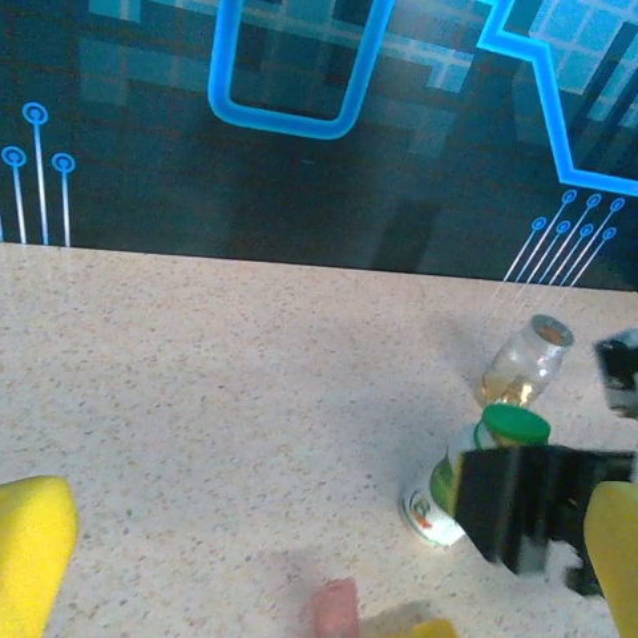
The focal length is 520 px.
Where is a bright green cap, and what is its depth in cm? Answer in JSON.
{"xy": [509, 422], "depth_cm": 30.8}
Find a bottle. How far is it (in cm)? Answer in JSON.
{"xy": [521, 371], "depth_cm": 43.9}
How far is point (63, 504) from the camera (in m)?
0.091
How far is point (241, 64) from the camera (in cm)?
41.2
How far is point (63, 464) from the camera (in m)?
0.333
